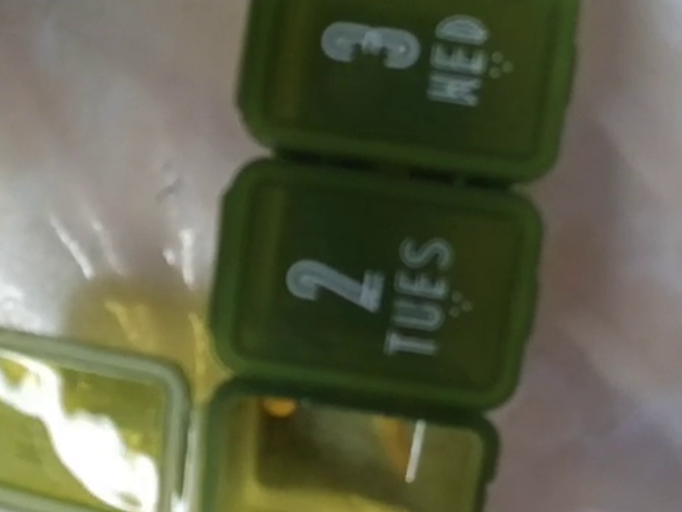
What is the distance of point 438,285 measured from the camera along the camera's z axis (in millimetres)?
94

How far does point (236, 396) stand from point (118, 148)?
4.9cm

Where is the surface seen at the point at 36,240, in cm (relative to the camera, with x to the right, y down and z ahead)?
(-5.3, -0.3, 12.7)

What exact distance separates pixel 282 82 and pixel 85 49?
47mm

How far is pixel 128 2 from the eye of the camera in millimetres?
120

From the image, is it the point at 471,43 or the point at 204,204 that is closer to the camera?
the point at 471,43

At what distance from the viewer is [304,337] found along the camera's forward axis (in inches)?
3.79

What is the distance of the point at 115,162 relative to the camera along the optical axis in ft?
0.41

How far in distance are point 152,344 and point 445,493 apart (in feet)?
0.18

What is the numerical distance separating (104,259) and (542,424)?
78 mm

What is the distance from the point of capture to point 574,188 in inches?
4.52

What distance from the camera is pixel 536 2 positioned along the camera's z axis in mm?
89

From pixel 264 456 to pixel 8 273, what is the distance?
5.7cm

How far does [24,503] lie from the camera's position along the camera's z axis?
110 millimetres

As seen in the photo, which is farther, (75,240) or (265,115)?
(75,240)

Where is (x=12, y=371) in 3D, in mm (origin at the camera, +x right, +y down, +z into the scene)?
(-50, 17, 109)

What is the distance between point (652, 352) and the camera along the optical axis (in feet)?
0.38

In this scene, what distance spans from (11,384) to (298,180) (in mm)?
55

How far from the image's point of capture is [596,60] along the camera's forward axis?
0.368 feet

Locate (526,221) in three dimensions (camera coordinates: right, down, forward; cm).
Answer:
(2.3, -0.4, 9.2)

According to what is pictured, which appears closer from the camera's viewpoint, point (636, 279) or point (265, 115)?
point (265, 115)
